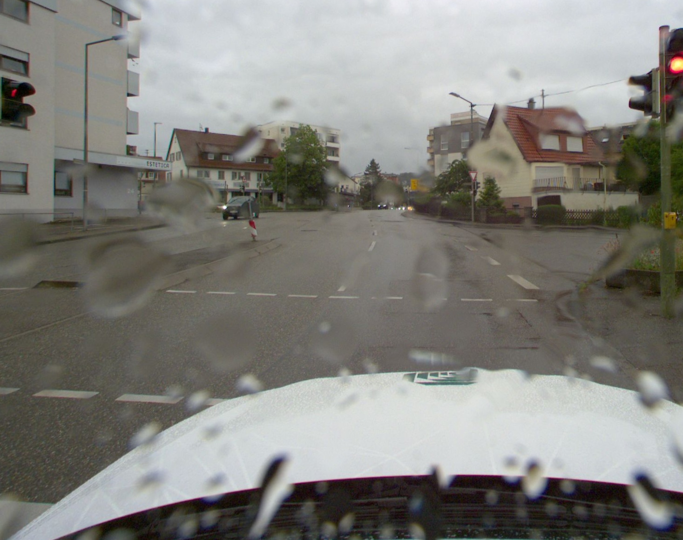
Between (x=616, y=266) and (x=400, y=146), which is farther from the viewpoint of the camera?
(x=400, y=146)

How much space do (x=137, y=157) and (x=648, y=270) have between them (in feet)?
110

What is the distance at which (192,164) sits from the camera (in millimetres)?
73885

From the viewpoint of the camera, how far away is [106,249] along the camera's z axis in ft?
51.6

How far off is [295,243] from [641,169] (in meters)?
33.2

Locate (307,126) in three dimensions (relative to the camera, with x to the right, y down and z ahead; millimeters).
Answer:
(-5315, -23055, 73702)

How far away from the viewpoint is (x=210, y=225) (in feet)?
50.2

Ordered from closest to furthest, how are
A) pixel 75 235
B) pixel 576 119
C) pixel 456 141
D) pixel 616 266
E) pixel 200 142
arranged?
1. pixel 616 266
2. pixel 75 235
3. pixel 576 119
4. pixel 456 141
5. pixel 200 142

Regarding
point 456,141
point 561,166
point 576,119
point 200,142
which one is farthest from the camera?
point 200,142

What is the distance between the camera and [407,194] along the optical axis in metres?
61.2

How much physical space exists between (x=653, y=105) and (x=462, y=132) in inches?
2291

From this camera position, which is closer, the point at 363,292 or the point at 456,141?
the point at 363,292

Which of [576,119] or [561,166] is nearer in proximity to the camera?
[561,166]

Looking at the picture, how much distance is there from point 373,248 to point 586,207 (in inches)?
810

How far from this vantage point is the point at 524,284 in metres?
7.84

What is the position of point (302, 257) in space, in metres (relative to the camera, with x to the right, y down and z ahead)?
(-0.92, -0.36, 12.49)

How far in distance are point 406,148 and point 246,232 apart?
48606mm

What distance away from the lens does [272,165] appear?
244 feet

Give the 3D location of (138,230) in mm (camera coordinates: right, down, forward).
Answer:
(-9228, -1995, 23597)

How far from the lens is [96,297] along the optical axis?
8080 millimetres

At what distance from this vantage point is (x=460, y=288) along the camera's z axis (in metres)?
7.77

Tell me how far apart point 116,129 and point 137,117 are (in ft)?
6.63

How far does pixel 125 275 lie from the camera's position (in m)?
9.17
